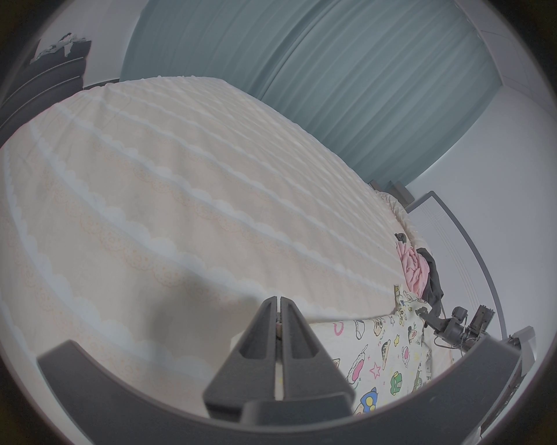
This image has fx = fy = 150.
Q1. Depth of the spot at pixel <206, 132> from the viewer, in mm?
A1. Approx. 244mm

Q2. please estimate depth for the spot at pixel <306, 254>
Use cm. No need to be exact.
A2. Approx. 21cm

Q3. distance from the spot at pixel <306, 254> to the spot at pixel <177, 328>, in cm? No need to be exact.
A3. Approx. 17cm

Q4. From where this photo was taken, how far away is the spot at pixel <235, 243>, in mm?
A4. Approx. 154mm

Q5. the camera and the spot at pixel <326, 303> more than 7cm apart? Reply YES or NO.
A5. YES

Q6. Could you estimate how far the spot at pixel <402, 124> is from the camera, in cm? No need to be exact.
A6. Approx. 92cm

